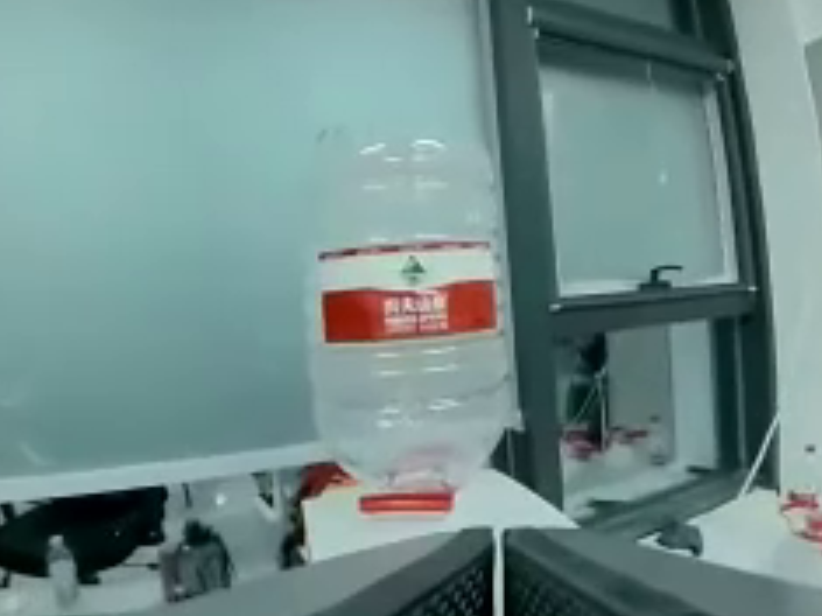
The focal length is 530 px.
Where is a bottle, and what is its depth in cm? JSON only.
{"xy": [407, 309], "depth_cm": 53.2}
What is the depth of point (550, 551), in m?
0.095
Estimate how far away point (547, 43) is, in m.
1.396
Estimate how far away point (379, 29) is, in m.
1.214
